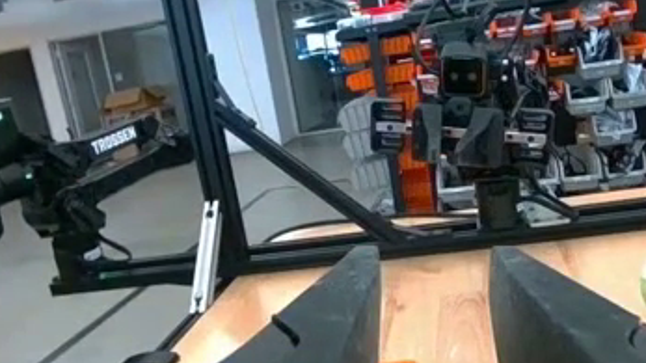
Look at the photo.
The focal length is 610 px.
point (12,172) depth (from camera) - 0.78 m
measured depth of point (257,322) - 0.66 m
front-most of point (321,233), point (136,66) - point (321,233)
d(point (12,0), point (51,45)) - 0.46 m
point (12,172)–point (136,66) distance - 4.69 m
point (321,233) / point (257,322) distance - 0.25 m
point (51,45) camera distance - 5.16 m
